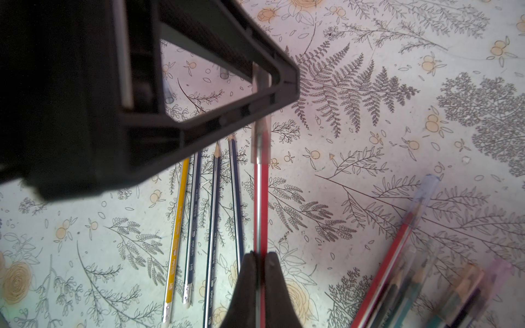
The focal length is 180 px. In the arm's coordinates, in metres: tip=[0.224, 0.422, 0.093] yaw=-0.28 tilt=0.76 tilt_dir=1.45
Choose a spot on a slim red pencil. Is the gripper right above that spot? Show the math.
Slim red pencil: at (260, 205)
Where the gripper would land: (272, 246)
Error right in the picture ~ 0.001 m
Error up in the picture ~ 0.028 m
Picture right, in the arm's axes = (cos(yaw), sin(yaw)) = (cos(-0.28), sin(-0.28)) = (0.961, -0.276)
Picture up, in the arm's axes = (-sin(yaw), cos(yaw)) = (0.276, 0.961)
Move = error right * picture right + error up * picture up = 0.001 * (0.961, -0.276) + 0.028 * (0.276, 0.961) = (0.009, 0.027) m
Target = tip + move = (0.224, 0.422) + (0.009, 0.027) = (0.233, 0.449) m
Length of the move = sqrt(0.009**2 + 0.027**2) = 0.028 m
Lined up (within 0.02 m)? 0.028 >= 0.02, so no
